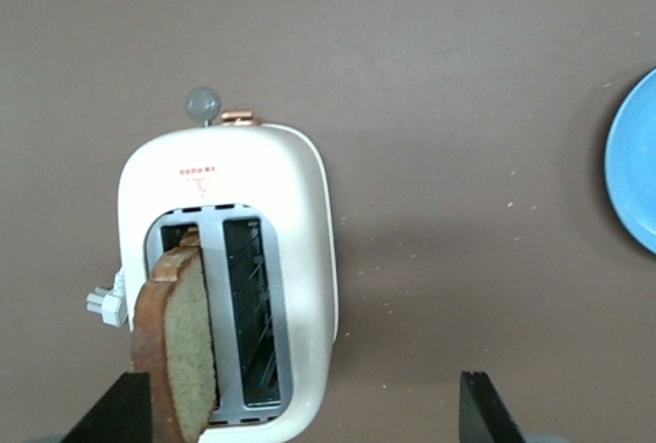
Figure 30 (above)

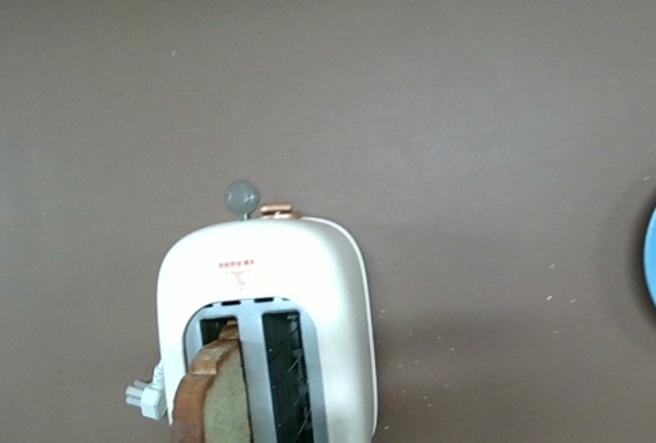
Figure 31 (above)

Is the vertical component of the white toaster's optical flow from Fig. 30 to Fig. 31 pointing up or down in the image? down
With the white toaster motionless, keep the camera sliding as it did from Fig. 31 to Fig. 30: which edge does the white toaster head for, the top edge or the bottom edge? the top edge
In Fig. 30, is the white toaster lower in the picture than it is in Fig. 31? no
